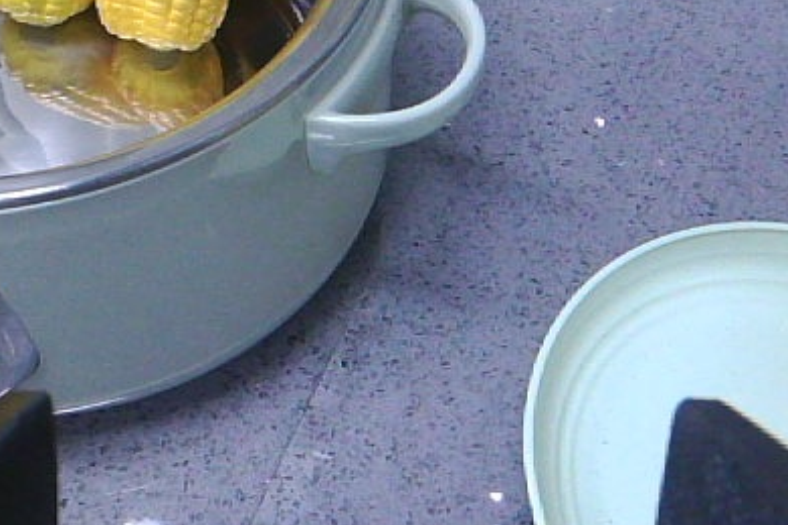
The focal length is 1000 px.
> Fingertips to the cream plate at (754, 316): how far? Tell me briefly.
The Euclidean distance from the gripper fingertips to the cream plate at (754, 316) is 29.1 centimeters.
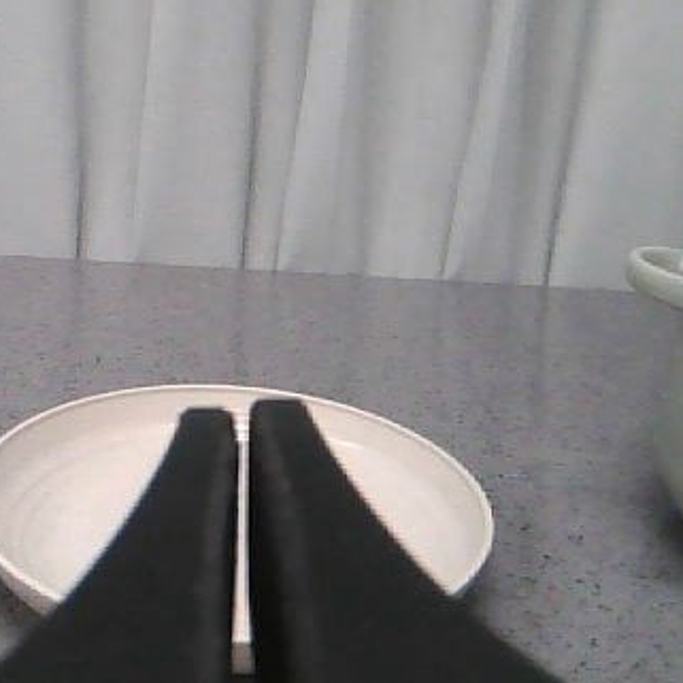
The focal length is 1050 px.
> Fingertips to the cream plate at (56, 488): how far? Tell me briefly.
The Euclidean distance from the gripper fingertips to the cream plate at (56, 488) is 32.4 centimeters.
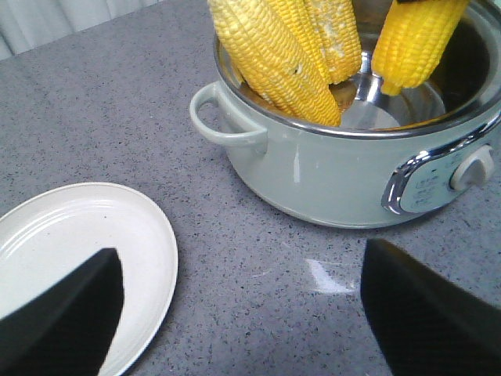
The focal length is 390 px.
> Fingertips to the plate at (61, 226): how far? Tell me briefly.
The Euclidean distance from the gripper fingertips to the plate at (61, 226) is 31.4 centimeters.
